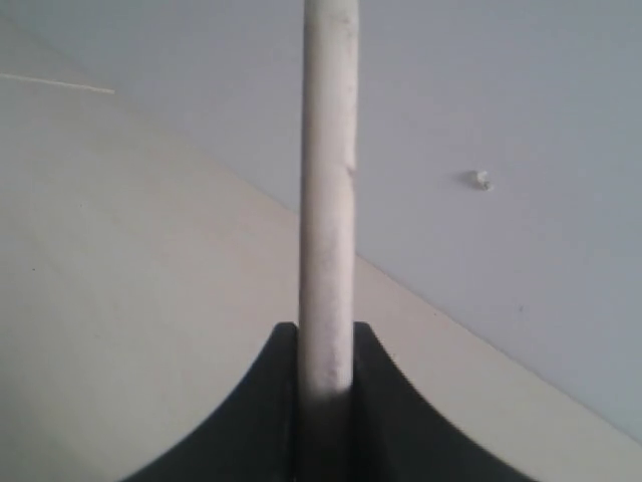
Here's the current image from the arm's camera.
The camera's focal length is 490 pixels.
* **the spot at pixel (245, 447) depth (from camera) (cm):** 6.9
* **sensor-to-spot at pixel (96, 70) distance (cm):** 74.8
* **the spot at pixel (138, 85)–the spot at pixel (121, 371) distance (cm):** 54.0
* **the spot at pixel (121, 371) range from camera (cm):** 25.8
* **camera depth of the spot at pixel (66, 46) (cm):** 78.3
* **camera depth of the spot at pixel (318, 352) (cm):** 8.7
